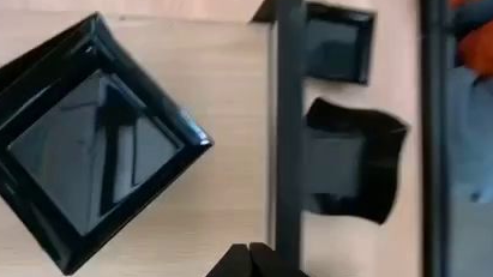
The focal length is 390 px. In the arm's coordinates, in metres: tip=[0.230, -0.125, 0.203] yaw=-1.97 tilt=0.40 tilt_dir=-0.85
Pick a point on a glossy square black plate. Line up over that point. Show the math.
Glossy square black plate: at (58, 104)
Spot straight below the gripper: (196, 237)
Offset right in the image ~ -0.056 m
Offset up in the image ~ 0.052 m
Image right, in the arm's axes = (cos(yaw), sin(yaw)) = (cos(-1.97), sin(-1.97)) = (-0.389, -0.921)
Image up, in the arm's axes = (-sin(yaw), cos(yaw)) = (0.921, -0.389)
Move = offset right * image right + offset up * image up = -0.056 * (-0.389, -0.921) + 0.052 * (0.921, -0.389) = (0.070, 0.031) m
New position = tip + move = (0.230, -0.125) + (0.070, 0.031) = (0.300, -0.094) m
Length of the move = sqrt(0.070**2 + 0.031**2) = 0.077 m
Already lined up (within 0.02 m)? 0.077 >= 0.02, so no
